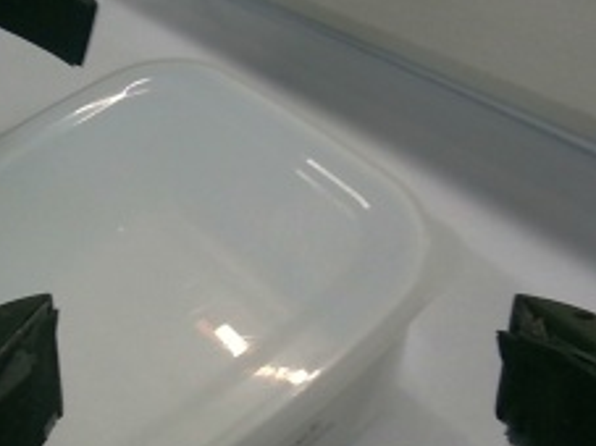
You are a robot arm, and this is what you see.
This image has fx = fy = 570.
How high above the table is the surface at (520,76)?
approximately 15 mm
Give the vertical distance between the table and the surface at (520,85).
approximately 15 mm
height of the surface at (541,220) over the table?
approximately 0 mm
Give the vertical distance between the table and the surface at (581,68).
approximately 17 mm
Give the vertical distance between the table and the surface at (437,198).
approximately 0 mm
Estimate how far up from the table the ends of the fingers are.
approximately 66 mm
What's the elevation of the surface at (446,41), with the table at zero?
approximately 16 mm
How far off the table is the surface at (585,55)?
approximately 17 mm
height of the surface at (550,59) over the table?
approximately 17 mm
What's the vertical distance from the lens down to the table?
approximately 163 mm
